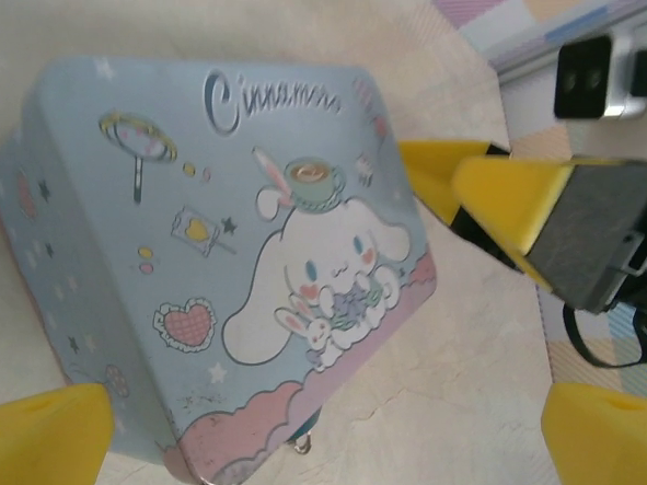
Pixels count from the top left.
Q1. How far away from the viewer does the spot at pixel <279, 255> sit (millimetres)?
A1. The spot at pixel <279, 255> appears at a camera distance of 155 millimetres.

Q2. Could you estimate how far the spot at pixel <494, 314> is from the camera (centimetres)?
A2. From where the picture was taken, the spot at pixel <494, 314> is about 49.9 centimetres away.

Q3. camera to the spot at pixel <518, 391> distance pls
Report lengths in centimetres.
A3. The estimated depth of the spot at pixel <518, 391> from the camera is 50.7 centimetres.

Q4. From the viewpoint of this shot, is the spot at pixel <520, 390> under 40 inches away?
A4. Yes.

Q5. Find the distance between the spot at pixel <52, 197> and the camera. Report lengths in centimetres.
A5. Relative to the camera, the spot at pixel <52, 197> sits at a depth of 11.7 centimetres.

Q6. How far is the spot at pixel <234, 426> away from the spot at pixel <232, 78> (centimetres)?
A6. Between the spot at pixel <234, 426> and the spot at pixel <232, 78>, the distance is 11.7 centimetres.

